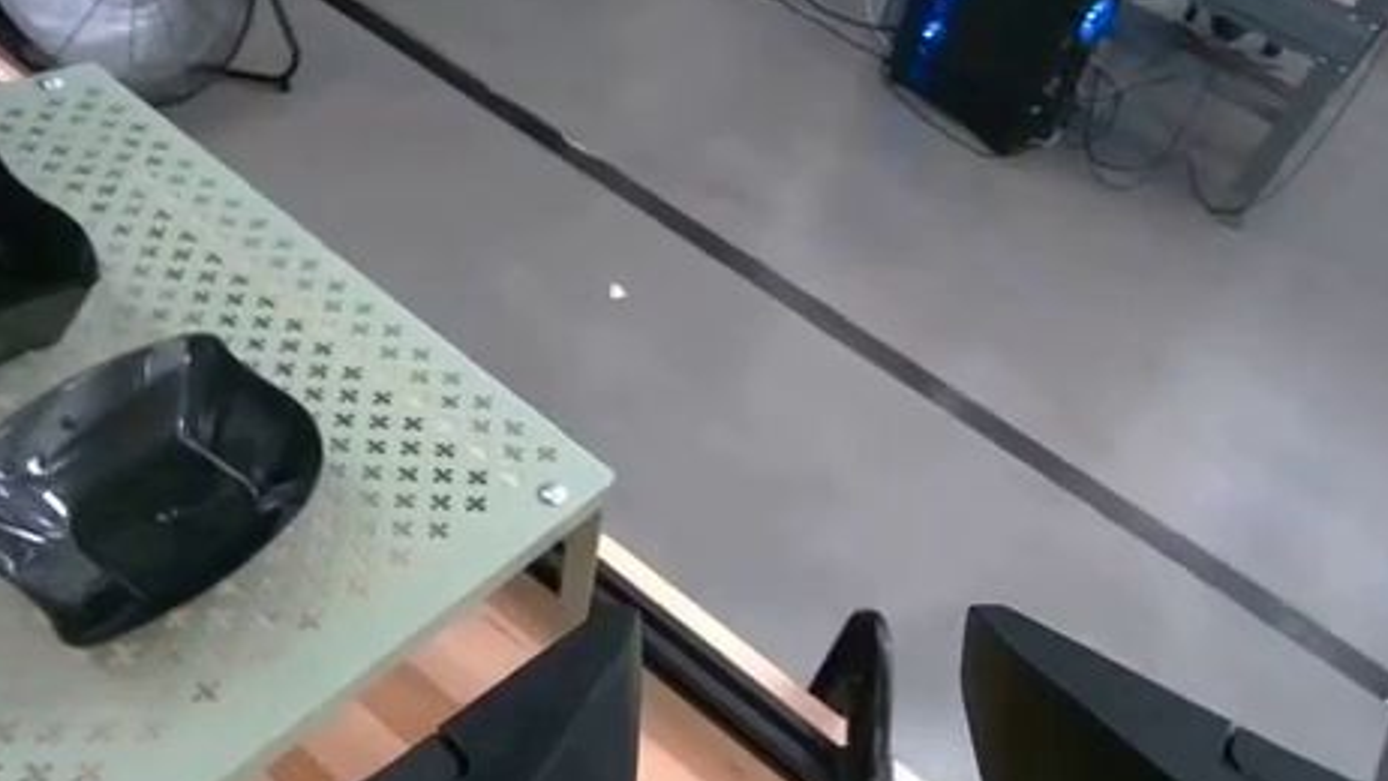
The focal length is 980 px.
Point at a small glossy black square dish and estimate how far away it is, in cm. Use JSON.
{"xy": [136, 485], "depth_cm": 28.6}
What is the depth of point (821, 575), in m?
1.621
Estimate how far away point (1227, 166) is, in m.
2.894
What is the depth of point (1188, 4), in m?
2.899
